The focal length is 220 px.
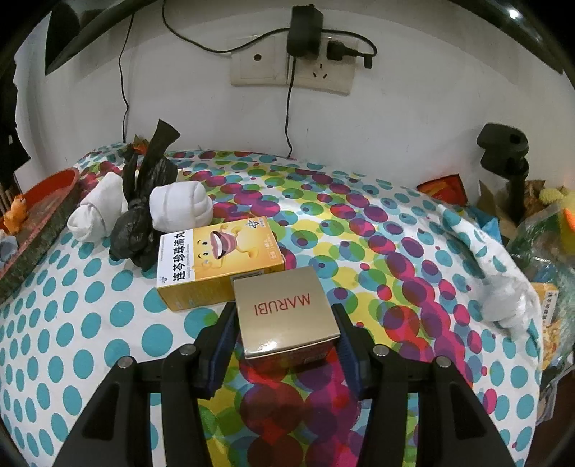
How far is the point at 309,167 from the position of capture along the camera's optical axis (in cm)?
30.1

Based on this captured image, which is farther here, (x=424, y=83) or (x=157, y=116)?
(x=157, y=116)

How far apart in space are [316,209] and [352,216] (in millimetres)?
39

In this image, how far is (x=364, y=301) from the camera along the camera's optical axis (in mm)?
154

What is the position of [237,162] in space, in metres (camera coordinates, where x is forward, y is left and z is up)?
(0.304, 0.068, 0.126)

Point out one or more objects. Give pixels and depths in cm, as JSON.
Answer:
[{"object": "gold box", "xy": [285, 316], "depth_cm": 9.8}]

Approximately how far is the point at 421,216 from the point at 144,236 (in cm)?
30.0

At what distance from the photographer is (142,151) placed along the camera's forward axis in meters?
0.345

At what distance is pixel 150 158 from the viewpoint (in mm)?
159

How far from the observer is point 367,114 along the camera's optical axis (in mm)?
241

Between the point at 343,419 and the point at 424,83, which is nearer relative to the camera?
the point at 343,419

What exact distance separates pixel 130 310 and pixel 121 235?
58mm

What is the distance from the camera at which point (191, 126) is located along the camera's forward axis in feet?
1.044

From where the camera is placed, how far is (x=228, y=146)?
0.333 metres

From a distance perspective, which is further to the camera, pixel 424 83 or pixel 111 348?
pixel 424 83

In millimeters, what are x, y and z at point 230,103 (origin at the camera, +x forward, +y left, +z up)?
(277, 80, 220)

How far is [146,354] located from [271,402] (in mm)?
87

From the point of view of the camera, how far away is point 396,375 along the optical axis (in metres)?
0.059
